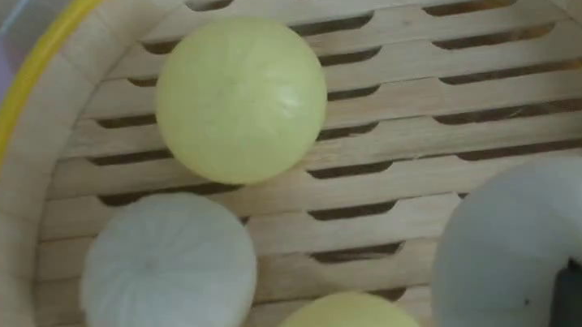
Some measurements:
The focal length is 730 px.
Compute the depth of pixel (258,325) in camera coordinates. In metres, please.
0.231 metres.
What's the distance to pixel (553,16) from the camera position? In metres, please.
0.250 metres.
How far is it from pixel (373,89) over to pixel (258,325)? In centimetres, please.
9.0 centimetres.
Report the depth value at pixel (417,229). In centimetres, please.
23.5 centimetres.
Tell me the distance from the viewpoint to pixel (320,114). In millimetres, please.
239 millimetres.
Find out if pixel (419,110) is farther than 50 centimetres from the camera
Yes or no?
No.
